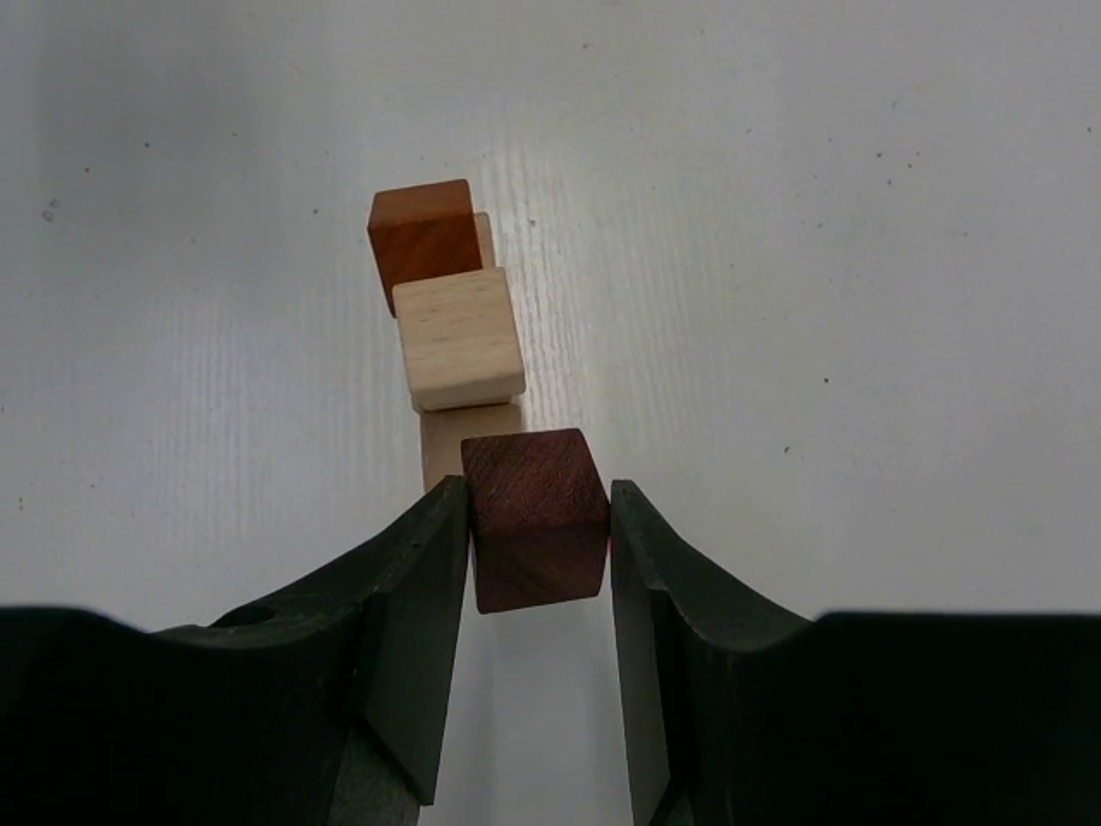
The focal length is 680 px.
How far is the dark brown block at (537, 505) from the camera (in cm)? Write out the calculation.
Actual span ~ 3.9 cm
Edges: (530, 433), (548, 602)
Span in pixels = sqrt((548 - 530)**2 + (602 - 433)**2) = 170 px
Depth = focal length * actual span / span in pixels = 680 * 3.9 / 170 = 15.6 cm
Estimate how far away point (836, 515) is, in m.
0.24
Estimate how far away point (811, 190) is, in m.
0.26
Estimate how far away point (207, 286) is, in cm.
24.6
